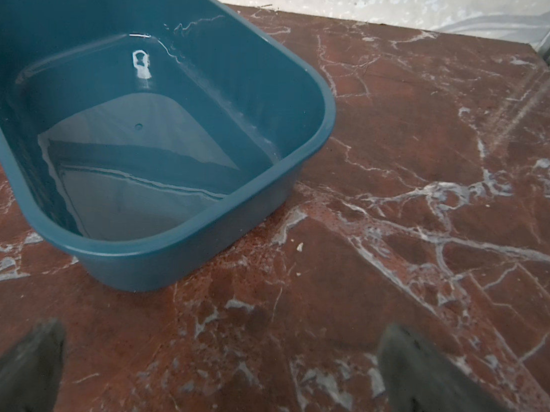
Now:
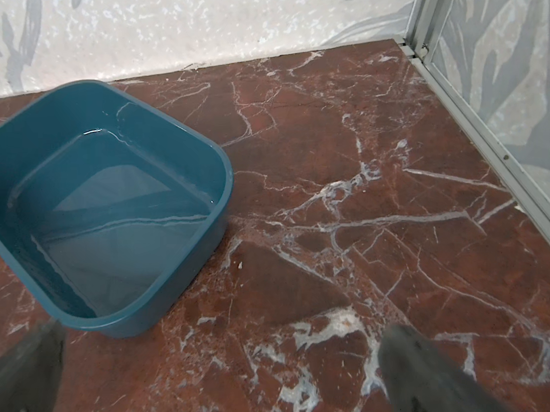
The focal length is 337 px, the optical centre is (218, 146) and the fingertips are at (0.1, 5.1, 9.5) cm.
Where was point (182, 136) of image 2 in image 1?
[267, 52]
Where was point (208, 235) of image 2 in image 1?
[267, 193]
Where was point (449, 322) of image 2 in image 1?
out of view
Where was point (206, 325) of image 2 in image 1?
[237, 312]
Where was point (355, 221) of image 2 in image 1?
[474, 240]
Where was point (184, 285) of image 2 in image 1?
[217, 247]
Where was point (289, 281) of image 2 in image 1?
[370, 291]
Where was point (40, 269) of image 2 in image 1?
[32, 165]
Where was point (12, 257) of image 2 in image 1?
[2, 138]
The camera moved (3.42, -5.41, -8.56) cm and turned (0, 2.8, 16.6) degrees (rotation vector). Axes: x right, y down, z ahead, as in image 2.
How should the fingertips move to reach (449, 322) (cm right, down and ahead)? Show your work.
Match in image 1: out of view, so can't triangulate
Estimated depth ≈ 24.3 cm
Right of the camera ≈ 16.7 cm
Down from the camera ≈ 11.9 cm
Offset = (right, down, depth) − fingertips = (16.7, 11.9, 24.3) − (0.1, 5.1, 9.5) = (16.6, 6.8, 14.8) cm
Would the fingertips close on that exact spot? no
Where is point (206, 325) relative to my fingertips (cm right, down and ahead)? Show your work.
Match in image 1: (237, 312)
Lens distortion: small
Without the rotation = (237, 312) rotated by (0, -2.8, -16.6) degrees = (267, 301)
Shift in x = 267 − 206 = 61 px
Pixels from centre = 267 − 218 = 49 px
Depth = (focal length × move right − pixels from centre × move ahead) / shift = (337 × 3.42 − 49 × (-8.56)) / 61 = (1152.54 − (-419.44)) / 61 = 1571.98 / 61 = 25.8 cm
Right of the camera ≈ -1.0 cm
Down from the camera ≈ 12.7 cm
Offset = (right, down, depth) − fingertips = (-1.0, 12.7, 25.8) − (0.1, 5.1, 9.5) = (-1.1, 7.6, 16.3) cm
Would the fingertips close on that exact spot? no
